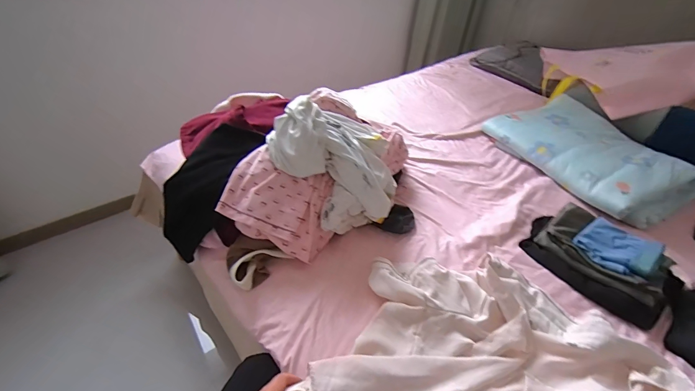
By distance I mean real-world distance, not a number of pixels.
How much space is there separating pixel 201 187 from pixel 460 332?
598 mm

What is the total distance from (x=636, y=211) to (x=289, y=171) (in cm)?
87.0

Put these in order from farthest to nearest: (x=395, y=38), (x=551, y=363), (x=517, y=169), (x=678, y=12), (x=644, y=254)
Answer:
(x=395, y=38) → (x=678, y=12) → (x=517, y=169) → (x=644, y=254) → (x=551, y=363)

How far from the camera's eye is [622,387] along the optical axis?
0.59 m

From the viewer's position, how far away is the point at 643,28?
1597 mm

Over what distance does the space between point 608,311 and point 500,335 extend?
286 mm

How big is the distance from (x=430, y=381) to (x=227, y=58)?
5.161ft

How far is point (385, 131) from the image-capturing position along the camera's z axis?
3.074ft

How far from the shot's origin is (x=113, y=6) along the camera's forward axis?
114.3cm

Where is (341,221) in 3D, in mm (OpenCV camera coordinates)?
(-13, 57, 757)

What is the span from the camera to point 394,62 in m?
2.12

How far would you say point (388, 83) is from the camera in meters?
1.50

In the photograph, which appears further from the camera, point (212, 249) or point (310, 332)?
point (212, 249)

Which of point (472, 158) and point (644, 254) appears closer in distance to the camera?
point (644, 254)

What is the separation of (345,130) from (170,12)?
1.02 m

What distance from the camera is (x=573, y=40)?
5.946ft

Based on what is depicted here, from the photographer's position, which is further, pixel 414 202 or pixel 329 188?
pixel 414 202

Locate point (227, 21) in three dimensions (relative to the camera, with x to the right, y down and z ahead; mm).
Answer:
(-516, -745, 1506)

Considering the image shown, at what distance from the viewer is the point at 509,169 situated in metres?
1.06

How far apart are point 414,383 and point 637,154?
93.5 centimetres

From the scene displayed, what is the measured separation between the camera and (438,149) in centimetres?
113.3

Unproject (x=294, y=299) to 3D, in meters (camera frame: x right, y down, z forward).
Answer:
(-0.102, 0.203, 0.684)

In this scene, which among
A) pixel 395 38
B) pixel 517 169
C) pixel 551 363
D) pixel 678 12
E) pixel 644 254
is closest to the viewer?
pixel 551 363
